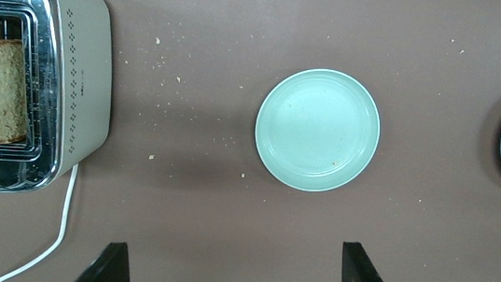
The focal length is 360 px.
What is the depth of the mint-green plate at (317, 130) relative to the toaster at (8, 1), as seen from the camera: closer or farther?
Farther
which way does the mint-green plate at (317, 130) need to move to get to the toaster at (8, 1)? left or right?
Left
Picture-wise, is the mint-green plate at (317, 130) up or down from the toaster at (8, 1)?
Down
